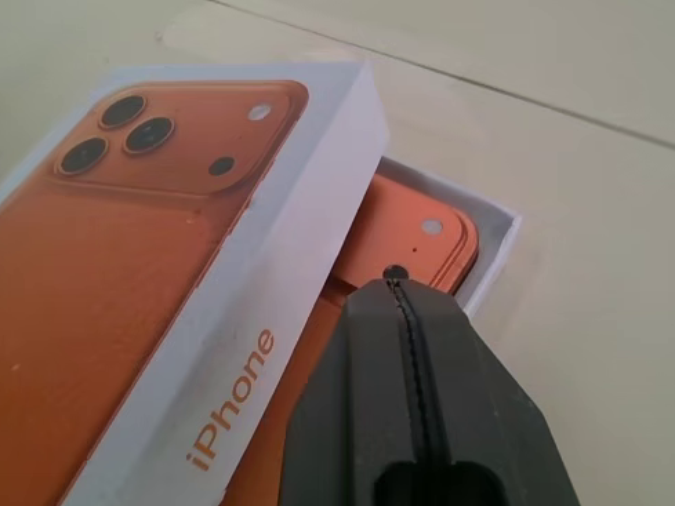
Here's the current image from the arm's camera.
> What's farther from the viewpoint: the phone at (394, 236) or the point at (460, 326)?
The phone at (394, 236), it's more distant.
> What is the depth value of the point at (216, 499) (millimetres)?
About 109 mm.
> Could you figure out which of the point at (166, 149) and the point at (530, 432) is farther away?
The point at (166, 149) is the more distant one.
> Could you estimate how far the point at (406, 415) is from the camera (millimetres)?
About 61 mm.
